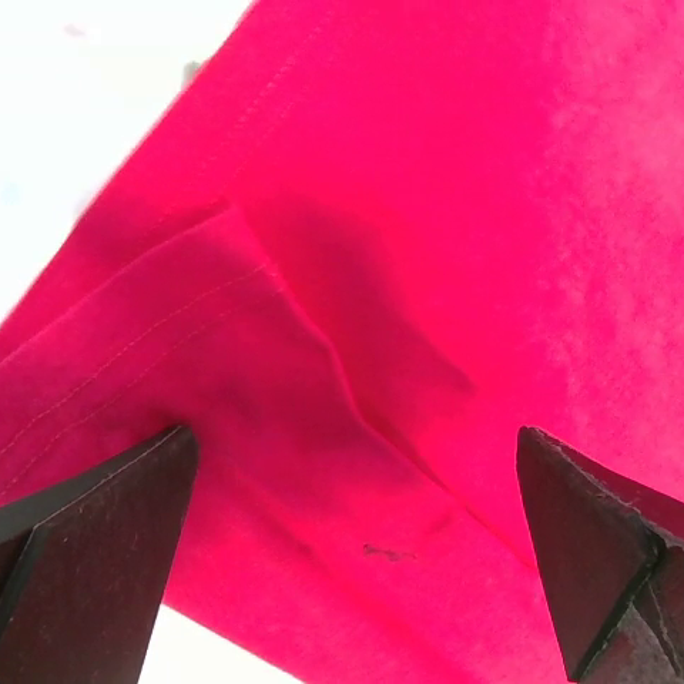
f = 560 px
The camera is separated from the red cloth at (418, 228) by 14.4 cm.
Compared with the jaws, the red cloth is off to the right.
